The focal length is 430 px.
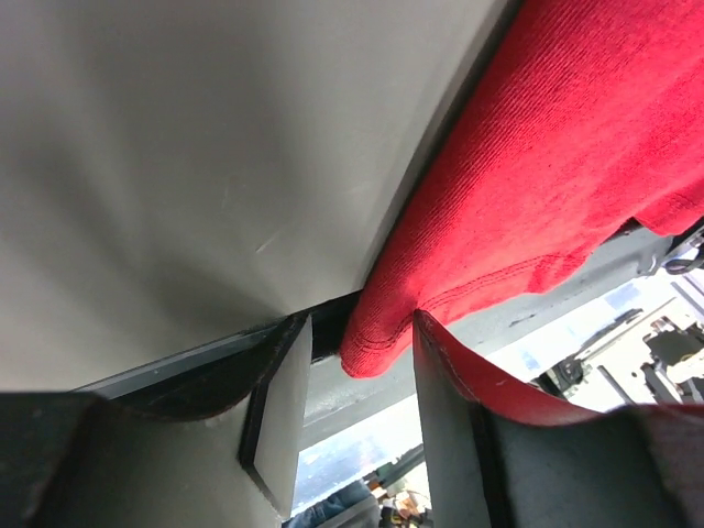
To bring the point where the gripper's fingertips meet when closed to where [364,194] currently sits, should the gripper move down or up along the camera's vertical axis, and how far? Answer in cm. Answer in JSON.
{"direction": "up", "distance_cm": 3.4}

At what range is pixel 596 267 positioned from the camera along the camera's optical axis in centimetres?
27.5

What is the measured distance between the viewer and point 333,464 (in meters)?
0.361

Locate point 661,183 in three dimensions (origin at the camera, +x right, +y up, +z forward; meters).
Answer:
(0.114, 0.031, 0.159)

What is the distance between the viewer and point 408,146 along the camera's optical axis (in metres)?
0.084

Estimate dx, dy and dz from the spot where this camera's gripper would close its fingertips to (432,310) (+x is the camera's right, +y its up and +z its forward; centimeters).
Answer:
(2.8, 0.2, 1.5)

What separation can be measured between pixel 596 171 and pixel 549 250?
5.6 cm

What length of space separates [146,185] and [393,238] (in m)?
0.064

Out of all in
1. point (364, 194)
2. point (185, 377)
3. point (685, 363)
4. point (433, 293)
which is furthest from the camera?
point (685, 363)

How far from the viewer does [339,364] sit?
0.168 m

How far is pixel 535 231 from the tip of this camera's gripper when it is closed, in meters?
0.069

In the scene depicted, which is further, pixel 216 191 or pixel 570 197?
pixel 570 197

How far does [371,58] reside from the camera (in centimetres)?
6.2

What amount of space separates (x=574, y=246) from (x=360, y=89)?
155mm

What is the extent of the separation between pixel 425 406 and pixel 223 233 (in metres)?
0.073

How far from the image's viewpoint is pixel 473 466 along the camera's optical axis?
0.216 feet

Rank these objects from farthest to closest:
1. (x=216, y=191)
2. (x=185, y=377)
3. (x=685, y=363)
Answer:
1. (x=685, y=363)
2. (x=185, y=377)
3. (x=216, y=191)

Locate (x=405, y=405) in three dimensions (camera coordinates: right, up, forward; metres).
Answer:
(0.033, -0.098, 0.300)

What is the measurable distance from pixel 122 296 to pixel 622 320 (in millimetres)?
886

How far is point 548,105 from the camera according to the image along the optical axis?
81mm

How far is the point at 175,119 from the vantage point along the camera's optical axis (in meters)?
0.055

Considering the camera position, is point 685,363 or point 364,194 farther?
point 685,363

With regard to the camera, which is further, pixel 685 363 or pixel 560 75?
pixel 685 363

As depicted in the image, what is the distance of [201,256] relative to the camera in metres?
0.079

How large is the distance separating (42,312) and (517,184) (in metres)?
0.104

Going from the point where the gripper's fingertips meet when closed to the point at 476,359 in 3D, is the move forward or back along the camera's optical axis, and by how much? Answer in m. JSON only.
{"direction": "back", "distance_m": 0.051}

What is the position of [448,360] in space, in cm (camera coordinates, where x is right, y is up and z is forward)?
(2.0, -2.2, 9.7)
